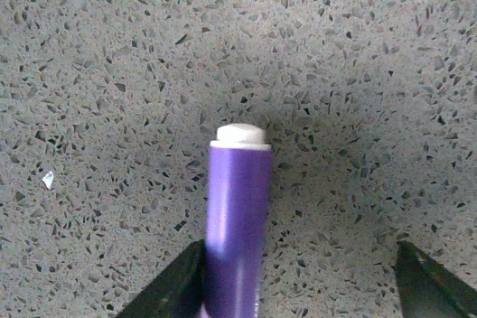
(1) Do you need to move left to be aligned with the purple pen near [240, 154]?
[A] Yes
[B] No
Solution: [A]
